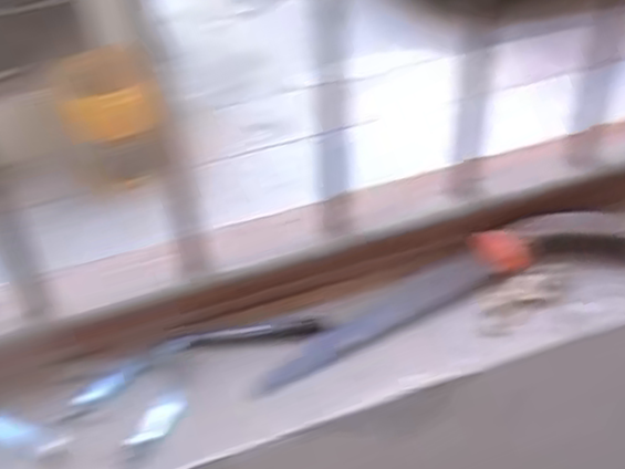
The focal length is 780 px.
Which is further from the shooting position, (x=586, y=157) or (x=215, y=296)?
(x=586, y=157)

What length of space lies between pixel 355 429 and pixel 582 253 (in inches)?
29.75

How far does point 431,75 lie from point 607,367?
933mm

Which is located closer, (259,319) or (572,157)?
(259,319)

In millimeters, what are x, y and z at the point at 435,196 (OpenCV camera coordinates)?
(114, -35, 718)

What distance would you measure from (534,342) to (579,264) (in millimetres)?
101

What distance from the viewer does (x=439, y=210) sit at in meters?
0.716

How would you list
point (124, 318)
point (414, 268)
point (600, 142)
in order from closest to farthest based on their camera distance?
1. point (124, 318)
2. point (414, 268)
3. point (600, 142)

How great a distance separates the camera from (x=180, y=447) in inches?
23.29

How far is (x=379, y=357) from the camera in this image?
64.3 cm

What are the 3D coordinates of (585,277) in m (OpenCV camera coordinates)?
(0.248, 0.039, 0.703)

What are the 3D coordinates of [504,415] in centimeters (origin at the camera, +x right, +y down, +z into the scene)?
(34.8, 32.6, 139.9)

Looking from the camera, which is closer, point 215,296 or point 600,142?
point 215,296

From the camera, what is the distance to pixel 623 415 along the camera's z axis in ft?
4.637

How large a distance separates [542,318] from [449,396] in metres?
0.757

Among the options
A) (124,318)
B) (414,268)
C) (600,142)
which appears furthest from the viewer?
(600,142)

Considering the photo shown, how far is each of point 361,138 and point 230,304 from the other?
183 mm

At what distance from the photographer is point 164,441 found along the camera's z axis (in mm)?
595

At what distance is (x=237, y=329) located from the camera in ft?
2.102

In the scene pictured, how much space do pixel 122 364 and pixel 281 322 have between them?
5.24 inches

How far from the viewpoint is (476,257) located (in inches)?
27.24

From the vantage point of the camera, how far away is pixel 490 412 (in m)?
1.414

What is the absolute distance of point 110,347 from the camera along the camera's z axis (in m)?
0.622
